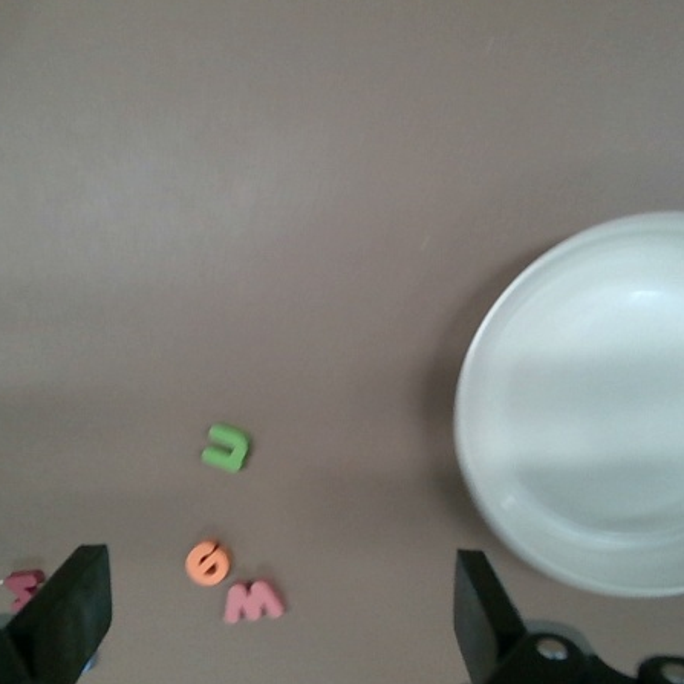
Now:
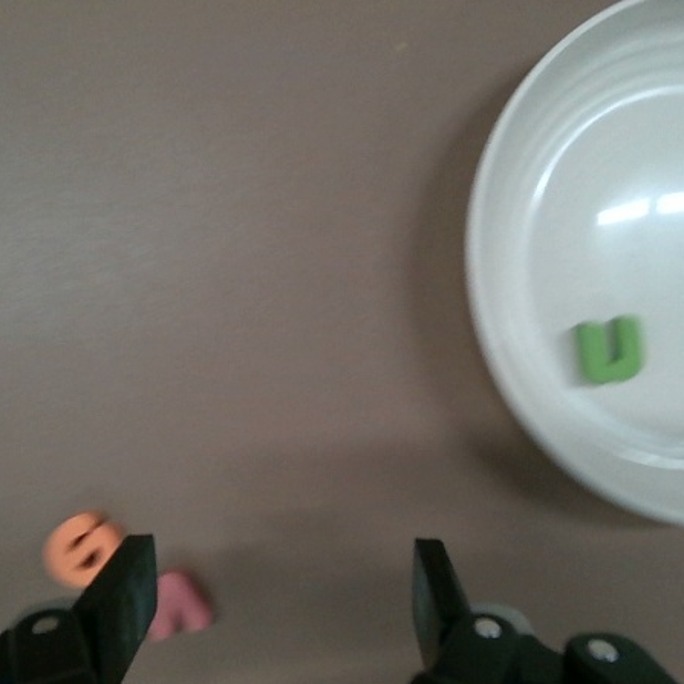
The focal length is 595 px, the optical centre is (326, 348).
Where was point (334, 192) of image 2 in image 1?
[372, 345]
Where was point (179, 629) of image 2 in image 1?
[264, 615]
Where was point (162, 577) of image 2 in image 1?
[254, 583]
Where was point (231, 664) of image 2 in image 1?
[296, 637]
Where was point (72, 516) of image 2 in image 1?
[199, 543]
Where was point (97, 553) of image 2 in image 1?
[215, 565]
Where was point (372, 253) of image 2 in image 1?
[396, 387]
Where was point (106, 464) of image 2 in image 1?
[220, 512]
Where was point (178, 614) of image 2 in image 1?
[263, 605]
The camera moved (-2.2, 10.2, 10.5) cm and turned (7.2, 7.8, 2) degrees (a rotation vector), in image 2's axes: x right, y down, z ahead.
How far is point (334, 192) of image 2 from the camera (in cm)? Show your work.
Same point in image 1: (372, 345)
Lens distortion: small
With the camera's turn undone = (372, 345) rotated by (-7.2, -7.8, -2) degrees = (292, 420)
Shift in y = 420 − 192 = 228 px
Pixels from centre = 420 − 348 = 72 px
Depth = (focal length × move down − pixels from centre × move ahead) / shift = (595 × 10.2 − 72 × 10.5) / 228 = (6069 − 756) / 228 = 5313 / 228 = 23.3 cm
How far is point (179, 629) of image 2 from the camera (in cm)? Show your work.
Same point in image 1: (264, 615)
Lens distortion: small
With the camera's turn undone = (264, 615) rotated by (-7.2, -7.8, -2) degrees = (185, 722)
Shift in y = 722 − 629 = 93 px
Pixels from centre = 722 − 348 = 374 px
Depth = (focal length × move down − pixels from centre × move ahead) / shift = (595 × 10.2 − 374 × 10.5) / 93 = (6069 − 3927) / 93 = 2142 / 93 = 23.0 cm
